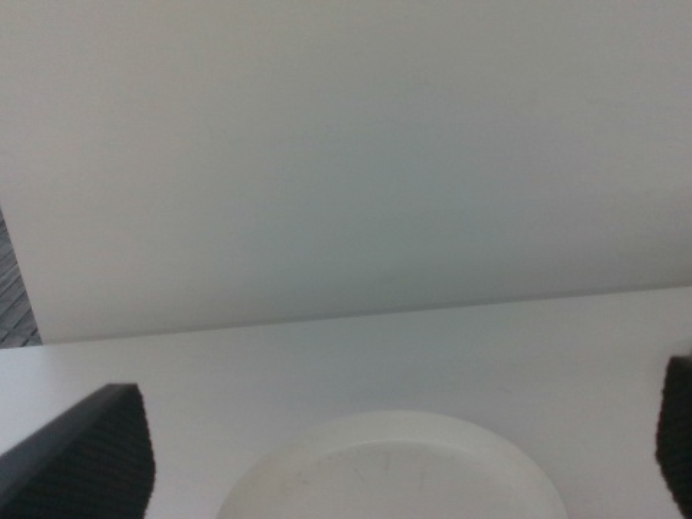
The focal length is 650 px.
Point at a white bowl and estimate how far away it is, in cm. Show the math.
Position in the image: (391, 469)
Edges: (255, 464), (537, 464)
Size in the image = 537 - 255 = 282 px
True size ~ 16.8 cm
Distance = focal length * true size / size in the image = 650 * 16.8 / 282 = 38.7 cm
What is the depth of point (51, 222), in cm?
60.7
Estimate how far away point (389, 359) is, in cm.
53.5
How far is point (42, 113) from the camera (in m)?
0.57
